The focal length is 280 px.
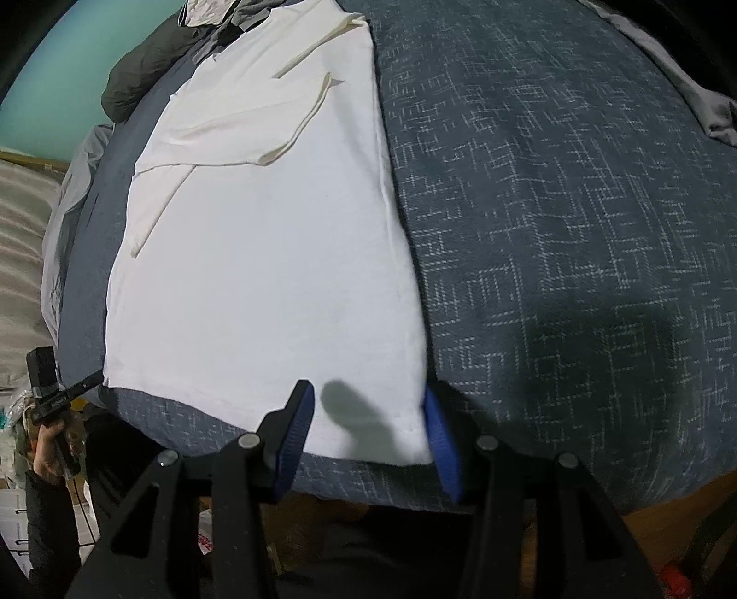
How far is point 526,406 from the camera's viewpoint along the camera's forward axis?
9.7 centimetres

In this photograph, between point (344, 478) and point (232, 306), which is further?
point (232, 306)

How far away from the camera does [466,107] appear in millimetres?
130

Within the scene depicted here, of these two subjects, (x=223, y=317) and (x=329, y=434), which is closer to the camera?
(x=329, y=434)

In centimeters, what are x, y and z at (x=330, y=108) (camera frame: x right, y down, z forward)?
(-3.0, -16.2, 17.6)

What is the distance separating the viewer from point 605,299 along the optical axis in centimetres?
8.7

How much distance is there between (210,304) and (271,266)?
0.071 metres

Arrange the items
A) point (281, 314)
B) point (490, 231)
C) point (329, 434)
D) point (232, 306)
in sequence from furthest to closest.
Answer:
point (232, 306) → point (281, 314) → point (329, 434) → point (490, 231)

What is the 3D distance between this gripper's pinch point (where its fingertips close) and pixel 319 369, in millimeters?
32

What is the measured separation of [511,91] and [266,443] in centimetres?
21.9

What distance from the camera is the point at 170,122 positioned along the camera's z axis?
13.22 inches

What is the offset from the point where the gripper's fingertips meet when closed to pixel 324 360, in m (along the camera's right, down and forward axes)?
(-0.024, -0.014, 0.014)

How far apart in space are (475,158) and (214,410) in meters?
0.238

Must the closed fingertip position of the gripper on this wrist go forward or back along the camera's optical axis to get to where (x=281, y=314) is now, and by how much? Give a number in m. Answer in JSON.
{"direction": "forward", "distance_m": 0.034}

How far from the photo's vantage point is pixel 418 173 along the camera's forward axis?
0.448 ft

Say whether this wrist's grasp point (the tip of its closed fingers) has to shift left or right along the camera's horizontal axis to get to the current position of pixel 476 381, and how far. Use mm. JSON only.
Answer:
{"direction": "right", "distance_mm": 43}

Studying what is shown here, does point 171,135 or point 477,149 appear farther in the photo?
point 171,135

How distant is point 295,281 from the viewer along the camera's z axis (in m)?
0.162

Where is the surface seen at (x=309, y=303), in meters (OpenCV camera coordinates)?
(-0.033, -0.007, 0.154)

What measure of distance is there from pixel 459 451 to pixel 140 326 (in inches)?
14.37

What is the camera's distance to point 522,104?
114 mm

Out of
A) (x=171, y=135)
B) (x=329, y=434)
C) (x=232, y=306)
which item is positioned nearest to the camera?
(x=329, y=434)

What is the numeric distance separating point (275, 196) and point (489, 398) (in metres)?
0.186

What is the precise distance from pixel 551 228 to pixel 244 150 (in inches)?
10.08

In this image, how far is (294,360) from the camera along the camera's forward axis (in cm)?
15.3

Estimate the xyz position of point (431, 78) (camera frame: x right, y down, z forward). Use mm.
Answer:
(45, -170, 145)

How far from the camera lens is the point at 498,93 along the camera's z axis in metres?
0.122
